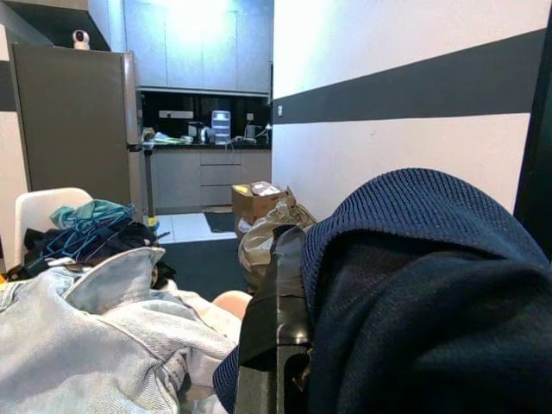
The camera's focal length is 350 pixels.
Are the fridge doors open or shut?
Shut

Check whether point column 110, row 393 lies at a greater depth than the navy knit at column 414, row 294. (yes/no)
Yes

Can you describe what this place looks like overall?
It is an indoor room with piles of clothes in the foreground and a small kitchen area at the back. A large fridge stands on the left, near grey cabinets and a cluttered counter. A cardboard box and a crumpled bag sit on the floor by the wall on the right.

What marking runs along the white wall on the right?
A wide dark grey stripe runs across it.

